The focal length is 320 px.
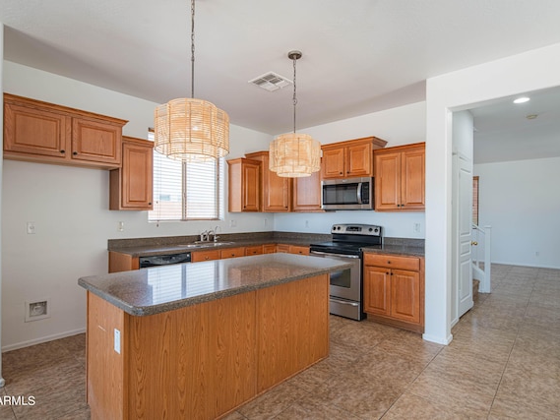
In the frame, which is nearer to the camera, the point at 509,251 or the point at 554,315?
the point at 554,315

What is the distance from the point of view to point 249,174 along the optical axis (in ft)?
16.8

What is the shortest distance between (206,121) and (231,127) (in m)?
3.38

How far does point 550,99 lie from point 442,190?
6.67 ft

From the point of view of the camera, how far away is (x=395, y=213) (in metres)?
4.37

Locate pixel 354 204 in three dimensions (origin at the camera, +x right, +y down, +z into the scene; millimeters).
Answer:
(1013, -81, 4330)

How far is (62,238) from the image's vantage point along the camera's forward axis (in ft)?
11.2

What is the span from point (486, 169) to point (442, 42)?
24.0 feet

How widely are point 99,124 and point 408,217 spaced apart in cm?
385

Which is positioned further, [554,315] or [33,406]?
[554,315]

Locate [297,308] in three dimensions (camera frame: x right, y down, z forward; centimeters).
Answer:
(15, 81, 262)

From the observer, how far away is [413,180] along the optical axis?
3850mm

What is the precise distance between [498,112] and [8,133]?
219 inches

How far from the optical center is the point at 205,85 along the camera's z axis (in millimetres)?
3598

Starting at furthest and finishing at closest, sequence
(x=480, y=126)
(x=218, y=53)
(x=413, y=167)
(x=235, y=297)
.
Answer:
1. (x=480, y=126)
2. (x=413, y=167)
3. (x=218, y=53)
4. (x=235, y=297)

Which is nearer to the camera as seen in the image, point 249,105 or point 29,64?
point 29,64

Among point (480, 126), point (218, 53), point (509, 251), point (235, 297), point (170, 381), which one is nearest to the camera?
point (170, 381)

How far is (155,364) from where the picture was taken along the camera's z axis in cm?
175

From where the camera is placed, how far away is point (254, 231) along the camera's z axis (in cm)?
555

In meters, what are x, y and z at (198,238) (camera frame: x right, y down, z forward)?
(-1.20, 0.42, 4.69)

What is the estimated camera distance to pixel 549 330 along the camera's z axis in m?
3.69

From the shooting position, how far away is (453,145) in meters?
3.73

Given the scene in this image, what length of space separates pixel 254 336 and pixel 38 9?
9.24 feet
